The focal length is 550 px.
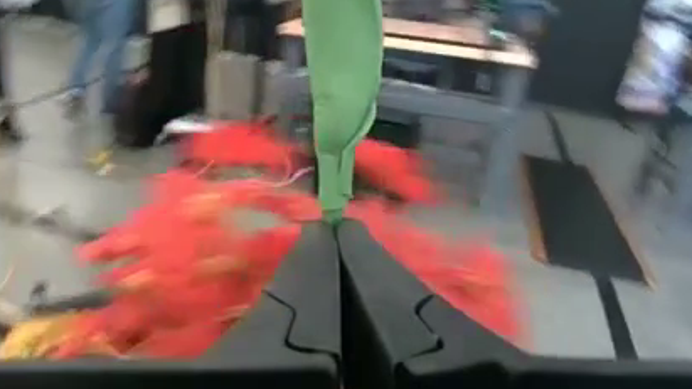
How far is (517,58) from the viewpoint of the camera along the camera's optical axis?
266.5cm

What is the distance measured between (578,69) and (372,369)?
4491 millimetres

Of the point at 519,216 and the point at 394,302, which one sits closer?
the point at 394,302

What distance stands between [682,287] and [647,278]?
14.6 cm

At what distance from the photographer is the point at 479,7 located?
2.95 m

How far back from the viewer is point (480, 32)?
115.92 inches

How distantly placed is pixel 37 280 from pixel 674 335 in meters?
2.39

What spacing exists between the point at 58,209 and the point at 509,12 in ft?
8.11

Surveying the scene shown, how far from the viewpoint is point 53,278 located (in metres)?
1.88

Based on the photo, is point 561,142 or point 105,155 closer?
point 105,155

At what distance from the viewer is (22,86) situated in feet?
12.05

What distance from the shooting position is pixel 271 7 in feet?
9.50

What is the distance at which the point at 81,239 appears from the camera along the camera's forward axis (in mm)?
2121

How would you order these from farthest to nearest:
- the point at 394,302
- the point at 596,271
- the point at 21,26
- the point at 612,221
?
the point at 21,26 > the point at 612,221 > the point at 596,271 > the point at 394,302

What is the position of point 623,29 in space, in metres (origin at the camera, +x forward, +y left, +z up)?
(3.960, -1.931, 1.164)

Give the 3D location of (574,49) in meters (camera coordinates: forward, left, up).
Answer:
(4.069, -1.643, 1.056)

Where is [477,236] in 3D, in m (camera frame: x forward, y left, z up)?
(2.724, -0.620, -0.197)

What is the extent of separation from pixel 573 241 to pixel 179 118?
2.21 m

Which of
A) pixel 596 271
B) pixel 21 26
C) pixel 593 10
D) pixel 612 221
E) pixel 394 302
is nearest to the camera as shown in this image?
pixel 394 302

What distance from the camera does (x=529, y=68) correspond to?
2.62 m

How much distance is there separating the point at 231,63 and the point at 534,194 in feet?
6.29

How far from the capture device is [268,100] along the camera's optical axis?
318.8 centimetres

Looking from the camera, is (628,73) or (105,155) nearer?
(105,155)
